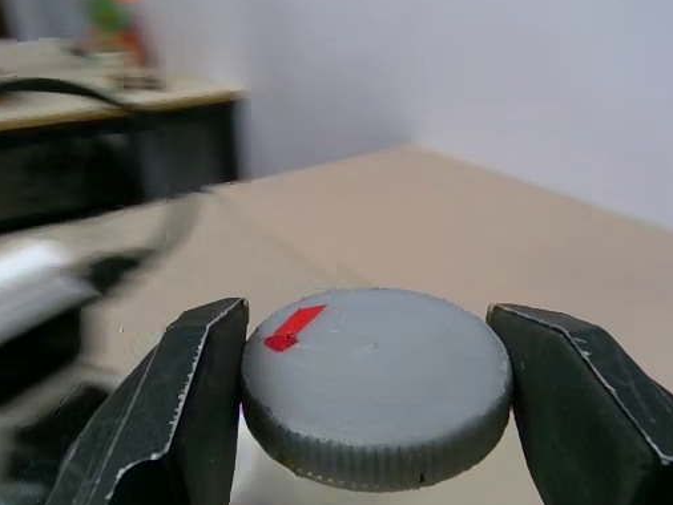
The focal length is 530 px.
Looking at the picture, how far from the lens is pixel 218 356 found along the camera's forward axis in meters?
0.081

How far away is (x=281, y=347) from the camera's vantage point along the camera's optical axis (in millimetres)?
94

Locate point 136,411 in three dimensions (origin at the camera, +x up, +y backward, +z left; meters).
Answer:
(-0.019, -0.063, 0.024)

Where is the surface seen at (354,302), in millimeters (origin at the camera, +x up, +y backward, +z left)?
(-10, -109, -4)

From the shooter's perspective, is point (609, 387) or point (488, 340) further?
point (488, 340)

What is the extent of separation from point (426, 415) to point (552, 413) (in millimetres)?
19

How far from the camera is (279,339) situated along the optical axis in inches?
3.81

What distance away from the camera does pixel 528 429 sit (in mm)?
86

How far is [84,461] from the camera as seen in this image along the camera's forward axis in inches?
2.31

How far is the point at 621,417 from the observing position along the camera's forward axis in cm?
6.2

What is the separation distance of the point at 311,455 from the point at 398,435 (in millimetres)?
13

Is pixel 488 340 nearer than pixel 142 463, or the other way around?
pixel 142 463

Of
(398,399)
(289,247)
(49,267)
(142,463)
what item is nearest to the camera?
(142,463)

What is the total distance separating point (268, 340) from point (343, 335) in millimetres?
14

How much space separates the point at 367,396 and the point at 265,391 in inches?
0.65

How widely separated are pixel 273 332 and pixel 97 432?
42mm

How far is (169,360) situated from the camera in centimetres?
7.1

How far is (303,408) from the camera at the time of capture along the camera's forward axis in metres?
0.079

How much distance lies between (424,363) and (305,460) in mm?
26

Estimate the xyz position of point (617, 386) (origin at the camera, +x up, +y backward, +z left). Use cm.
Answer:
(-1.7, -6.5, -3.5)

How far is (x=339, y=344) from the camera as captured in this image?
95 millimetres

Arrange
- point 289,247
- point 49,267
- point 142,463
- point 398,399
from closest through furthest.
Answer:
1. point 142,463
2. point 398,399
3. point 49,267
4. point 289,247

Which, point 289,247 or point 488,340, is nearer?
point 488,340
